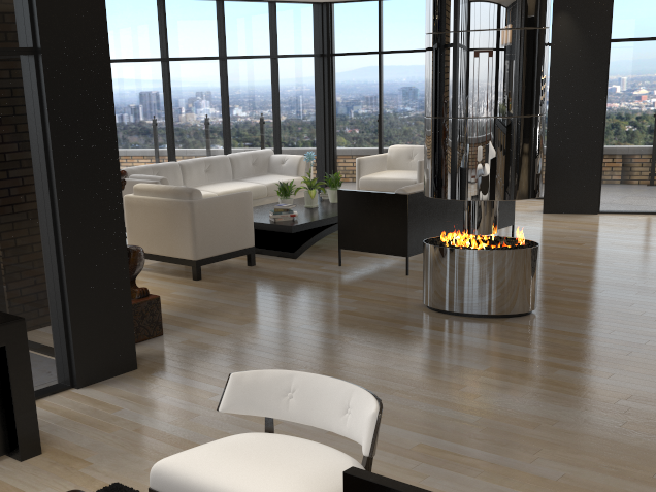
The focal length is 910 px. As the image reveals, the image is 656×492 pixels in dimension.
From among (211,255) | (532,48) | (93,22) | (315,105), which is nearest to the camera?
(93,22)

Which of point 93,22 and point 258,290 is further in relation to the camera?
point 258,290

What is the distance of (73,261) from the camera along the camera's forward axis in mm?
5481

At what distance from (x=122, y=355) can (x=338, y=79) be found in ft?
27.7

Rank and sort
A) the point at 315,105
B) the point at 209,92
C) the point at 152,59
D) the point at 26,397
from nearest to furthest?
the point at 26,397 → the point at 152,59 → the point at 209,92 → the point at 315,105

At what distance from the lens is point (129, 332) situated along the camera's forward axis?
19.3 feet

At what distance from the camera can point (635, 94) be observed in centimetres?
1131

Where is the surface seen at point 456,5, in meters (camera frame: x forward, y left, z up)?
(6.67, -0.89, 1.67)

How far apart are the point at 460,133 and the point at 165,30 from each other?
546cm

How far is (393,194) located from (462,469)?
4384 mm

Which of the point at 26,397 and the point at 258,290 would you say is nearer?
the point at 26,397

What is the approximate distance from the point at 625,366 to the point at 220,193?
19.8ft

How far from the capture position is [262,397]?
3751 mm

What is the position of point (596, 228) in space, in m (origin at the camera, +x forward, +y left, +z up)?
(10.62, -3.04, 0.18)

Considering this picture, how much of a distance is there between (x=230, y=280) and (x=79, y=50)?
3471 mm

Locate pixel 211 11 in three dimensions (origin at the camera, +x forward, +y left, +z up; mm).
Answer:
(11720, 1462, 2908)

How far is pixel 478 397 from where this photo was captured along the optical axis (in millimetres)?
5309

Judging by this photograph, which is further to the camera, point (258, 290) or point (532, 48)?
point (258, 290)

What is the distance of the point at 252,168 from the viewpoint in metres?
12.0

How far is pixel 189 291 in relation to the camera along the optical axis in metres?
8.11

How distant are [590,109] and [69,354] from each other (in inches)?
309

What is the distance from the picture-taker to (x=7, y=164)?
17.0 feet

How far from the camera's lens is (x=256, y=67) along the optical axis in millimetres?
12437
